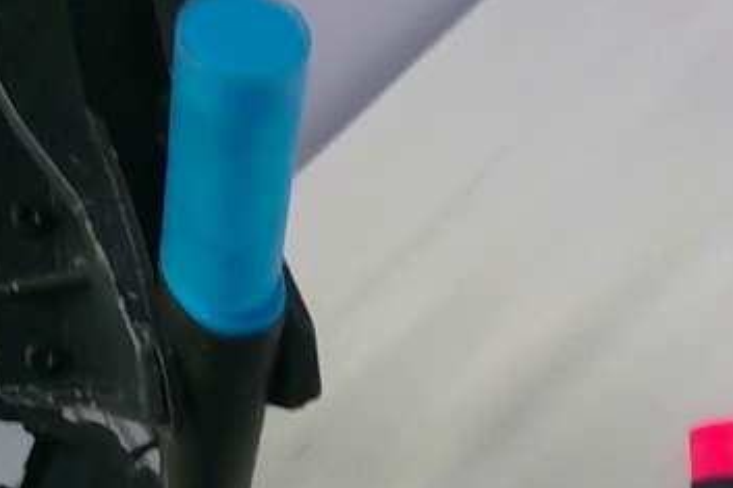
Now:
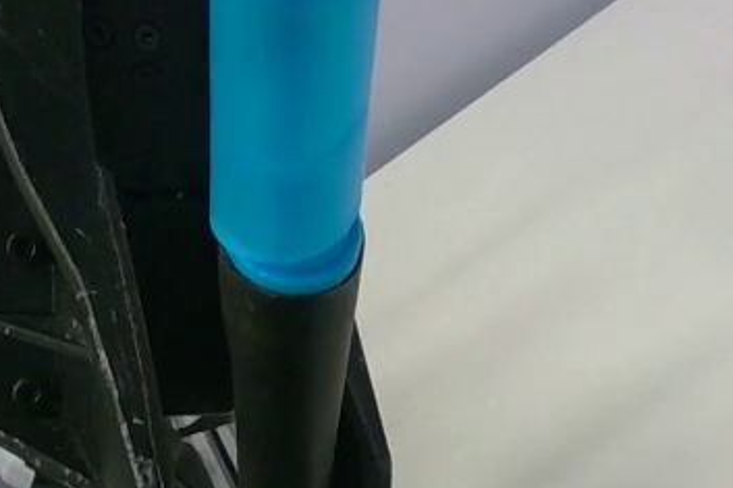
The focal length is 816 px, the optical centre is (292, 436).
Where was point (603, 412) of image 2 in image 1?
[537, 375]
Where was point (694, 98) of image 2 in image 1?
[584, 67]
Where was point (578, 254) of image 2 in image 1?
[495, 229]
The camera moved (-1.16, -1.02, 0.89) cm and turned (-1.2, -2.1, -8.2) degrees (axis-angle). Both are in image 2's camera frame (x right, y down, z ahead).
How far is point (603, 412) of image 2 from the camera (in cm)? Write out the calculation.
Same point in image 1: (537, 375)
Lens distortion: small
Without the rotation = (537, 375) rotated by (1.2, 2.1, 8.2) degrees = (578, 395)
Disparity in x = 578 - 603 = -25 px
Pixels from centre = 578 - 292 = 286 px
Depth = (focal length × move right - pixels from centre × move ahead) / disparity = (816 × (-1.16) - 286 × 0.89) / (-25) = (-946.56 - 254.54) / (-25) = -1201.1 / (-25) = 48.0 cm
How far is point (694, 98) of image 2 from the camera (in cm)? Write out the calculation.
Same point in image 1: (584, 67)
Lens distortion: small
Without the rotation = (584, 67) rotated by (1.2, 2.1, 8.2) degrees = (673, 89)
Disparity in x = 673 - 694 = -21 px
Pixels from centre = 673 - 292 = 381 px
Depth = (focal length × move right - pixels from centre × move ahead) / disparity = (816 × (-1.16) - 381 × 0.89) / (-21) = (-946.56 - 339.09) / (-21) = -1285.65 / (-21) = 61.2 cm
